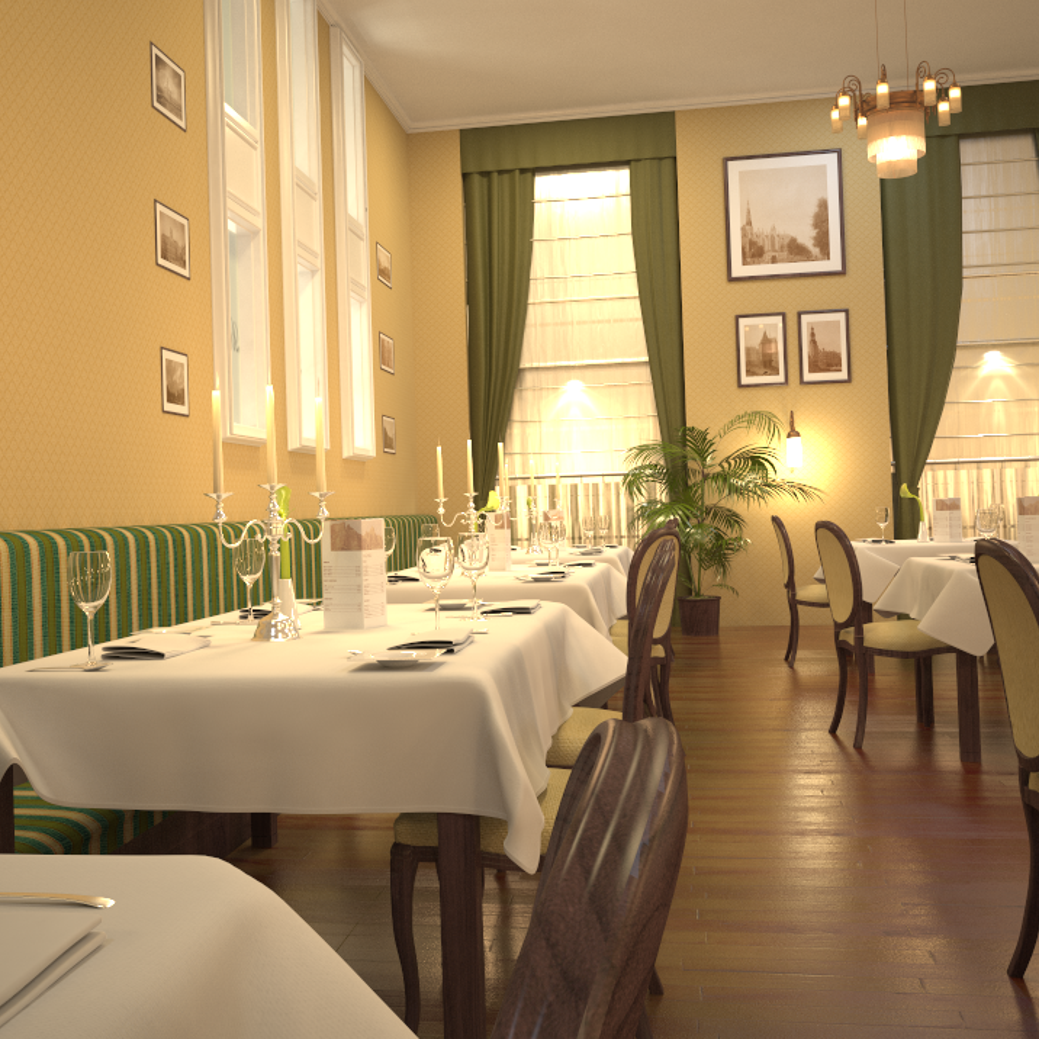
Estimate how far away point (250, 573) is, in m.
3.52
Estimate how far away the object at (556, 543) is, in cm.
604.9
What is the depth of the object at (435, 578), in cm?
291.9
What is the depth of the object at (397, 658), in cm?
241.2
